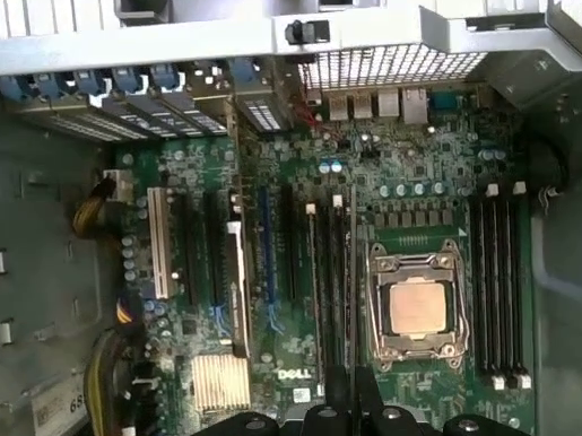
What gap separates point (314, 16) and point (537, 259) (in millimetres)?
252

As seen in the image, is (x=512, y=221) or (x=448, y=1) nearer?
(x=448, y=1)

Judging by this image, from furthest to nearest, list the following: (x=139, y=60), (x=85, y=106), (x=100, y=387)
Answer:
(x=100, y=387) > (x=85, y=106) > (x=139, y=60)

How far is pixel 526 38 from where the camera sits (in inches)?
8.11

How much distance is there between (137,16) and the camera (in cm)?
34.1

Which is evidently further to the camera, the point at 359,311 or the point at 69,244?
the point at 359,311

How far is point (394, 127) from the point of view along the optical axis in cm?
34.3

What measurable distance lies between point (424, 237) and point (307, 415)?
259mm

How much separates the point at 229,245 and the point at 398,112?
15.0 centimetres

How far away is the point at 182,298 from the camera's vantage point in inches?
14.16

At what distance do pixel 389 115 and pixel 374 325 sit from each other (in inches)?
6.26

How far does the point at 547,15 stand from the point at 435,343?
235 mm

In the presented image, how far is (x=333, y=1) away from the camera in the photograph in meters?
0.35

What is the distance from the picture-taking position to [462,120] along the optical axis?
0.34m

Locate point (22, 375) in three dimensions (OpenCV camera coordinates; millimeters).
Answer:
(-151, 89, 252)

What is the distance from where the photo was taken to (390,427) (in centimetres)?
9.8

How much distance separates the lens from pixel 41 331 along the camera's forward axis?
27.0 centimetres

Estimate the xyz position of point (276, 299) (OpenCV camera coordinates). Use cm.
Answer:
(-1.1, 6.5, 35.3)

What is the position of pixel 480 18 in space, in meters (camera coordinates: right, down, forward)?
(0.090, -0.094, 0.210)

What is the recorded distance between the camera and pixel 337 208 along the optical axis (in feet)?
1.11

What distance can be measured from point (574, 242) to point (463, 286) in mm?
86

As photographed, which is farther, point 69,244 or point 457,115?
point 457,115

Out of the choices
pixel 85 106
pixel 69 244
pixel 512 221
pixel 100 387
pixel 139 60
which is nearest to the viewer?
pixel 139 60
